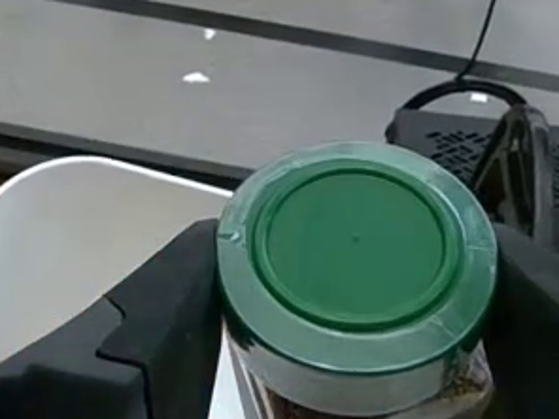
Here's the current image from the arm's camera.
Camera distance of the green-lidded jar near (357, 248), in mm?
93 mm.

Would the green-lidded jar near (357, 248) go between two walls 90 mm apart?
Yes.

